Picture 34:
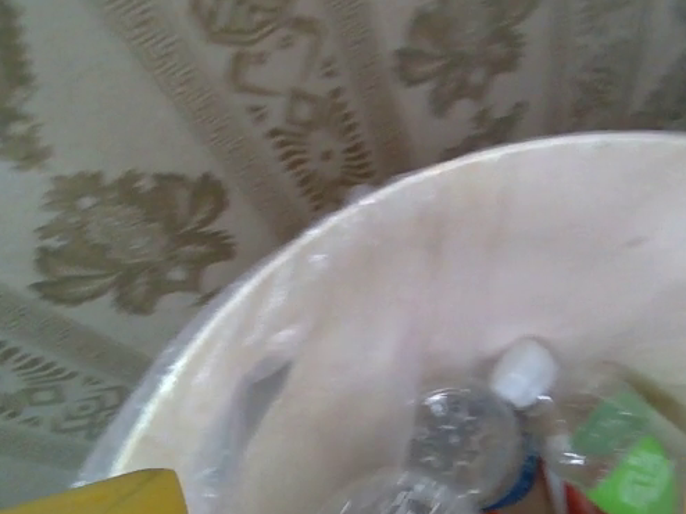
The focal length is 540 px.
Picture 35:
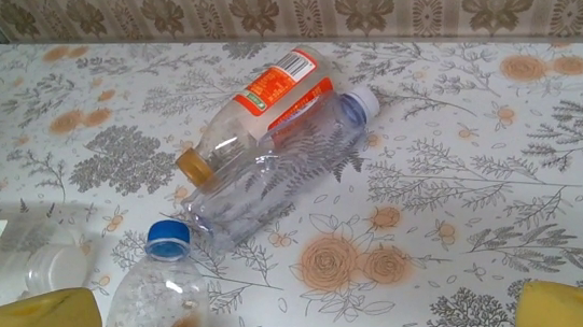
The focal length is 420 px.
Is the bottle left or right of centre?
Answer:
left
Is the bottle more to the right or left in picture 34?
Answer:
right
